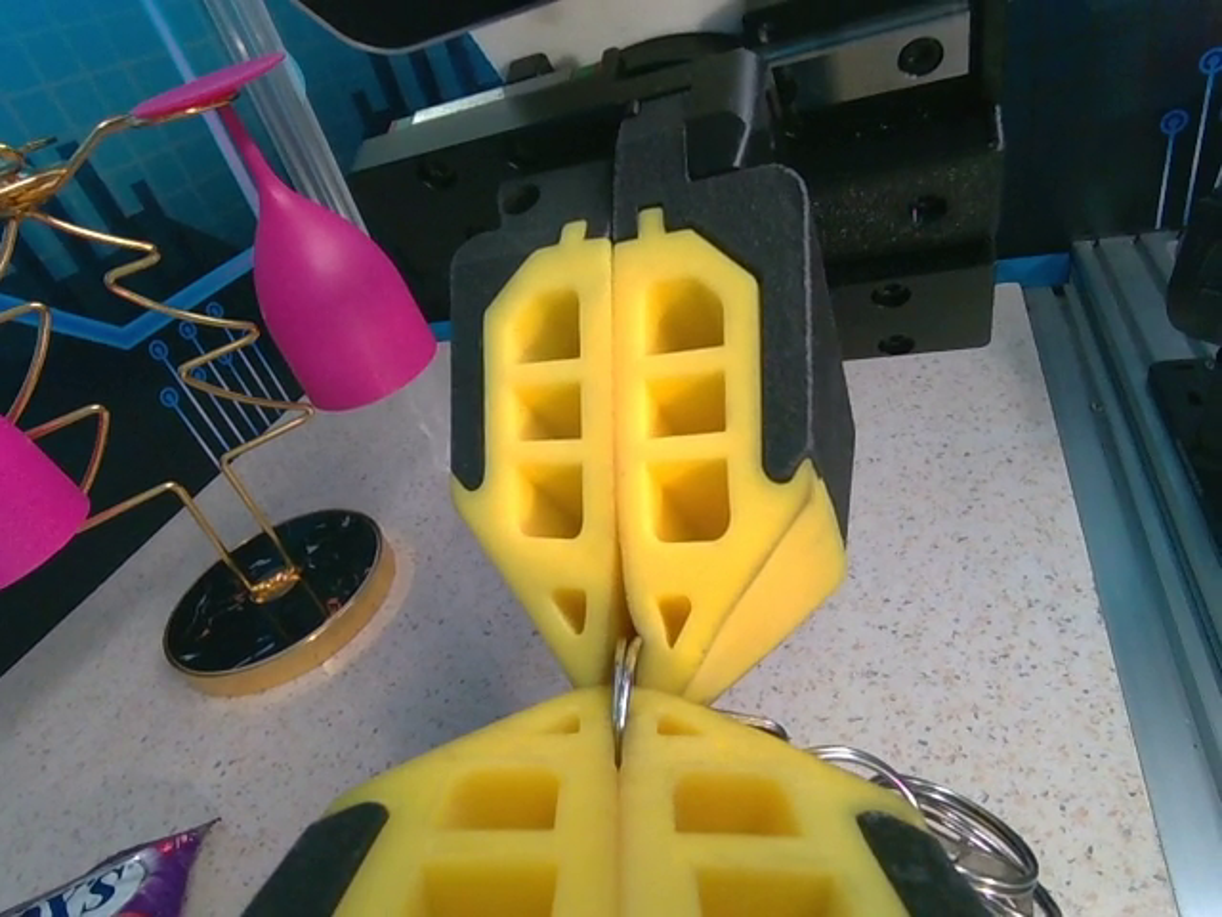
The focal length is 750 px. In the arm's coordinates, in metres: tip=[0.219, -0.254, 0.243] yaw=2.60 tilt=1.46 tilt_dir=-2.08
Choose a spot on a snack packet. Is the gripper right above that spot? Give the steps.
Snack packet: pixel (142, 879)
Spot straight below the gripper: (620, 730)
Offset right in the picture ≈ -0.282 m
Offset up in the picture ≈ 0.113 m, ignoring height (the point only appears below the landing spot because of the viewpoint)
Picture right, in the arm's axes = (cos(yaw), sin(yaw)) = (cos(2.60), sin(2.60)) = (-0.857, 0.516)
Picture up, in the arm's axes = (-sin(yaw), cos(yaw)) = (-0.516, -0.857)
Move = offset right * picture right + offset up * picture up = -0.282 * (-0.857, 0.516) + 0.113 * (-0.516, -0.857) = (0.183, -0.242) m
New position = tip + move = (0.219, -0.254) + (0.183, -0.242) = (0.402, -0.496) m
Distance to move = sqrt(0.183^2 + (-0.242)^2) = 0.303 m
Lined up (within 0.02 m)? 0.303 >= 0.02, so no
